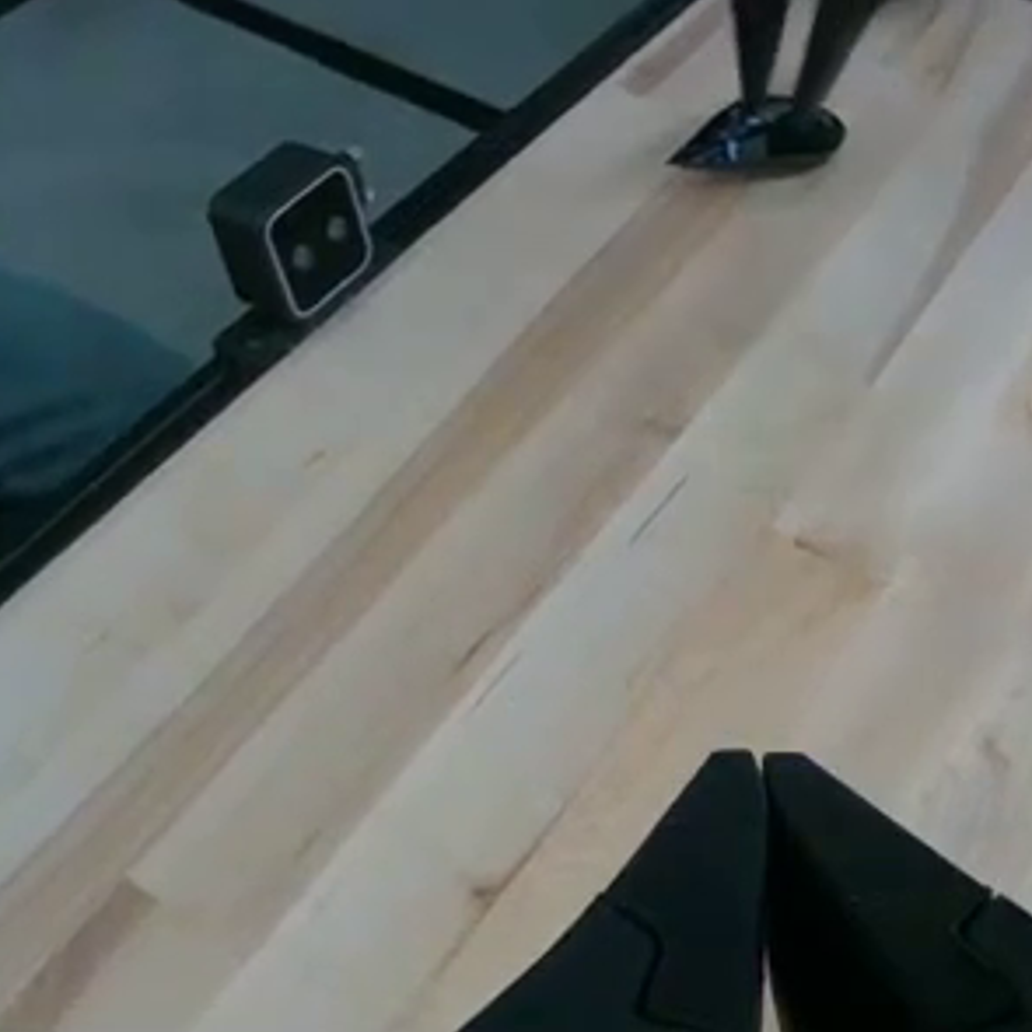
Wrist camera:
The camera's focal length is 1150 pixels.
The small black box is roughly 5.2 cm across.
